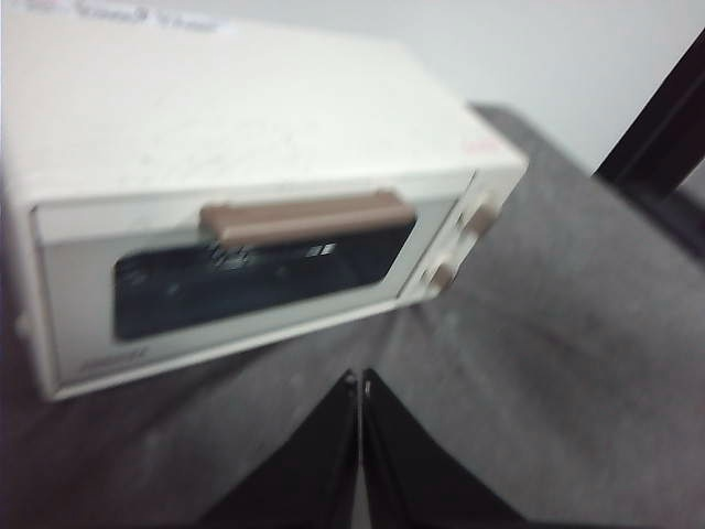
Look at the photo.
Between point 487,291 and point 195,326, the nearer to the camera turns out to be point 195,326.
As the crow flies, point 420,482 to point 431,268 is 40 centimeters.
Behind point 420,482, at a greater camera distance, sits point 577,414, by 44 centimeters.
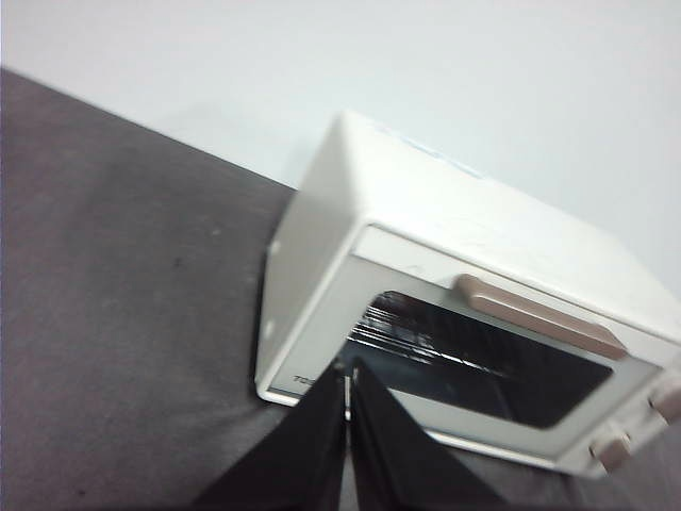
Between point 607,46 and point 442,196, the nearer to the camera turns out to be point 442,196.
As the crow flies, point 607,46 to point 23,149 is 73 centimeters.
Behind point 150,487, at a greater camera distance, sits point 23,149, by 22 centimeters.
